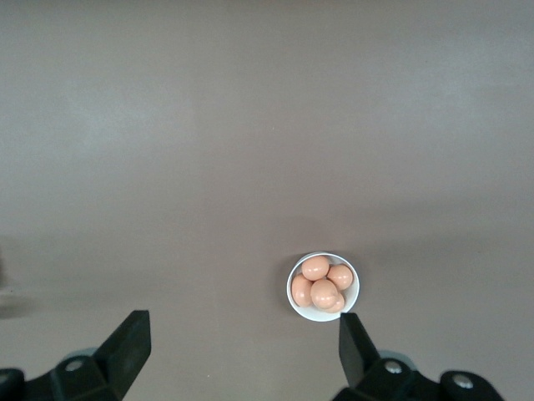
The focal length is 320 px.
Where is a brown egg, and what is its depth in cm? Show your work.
Location: (340, 275)
Endpoints: (332, 267), (349, 285)
Apparent size = sqrt((349 - 332)**2 + (285 - 267)**2) = 25 px
True size ~ 3.9 cm
Distance = focal length * true size / apparent size = 320 * 3.9 / 25 = 49.9 cm
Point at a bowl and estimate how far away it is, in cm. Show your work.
Location: (312, 312)
Endpoints: (287, 286), (359, 286)
Apparent size = 359 - 287 = 72 px
True size ~ 11.9 cm
Distance = focal length * true size / apparent size = 320 * 11.9 / 72 = 52.9 cm
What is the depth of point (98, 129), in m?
0.528
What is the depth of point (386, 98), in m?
0.516
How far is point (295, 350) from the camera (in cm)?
59.7
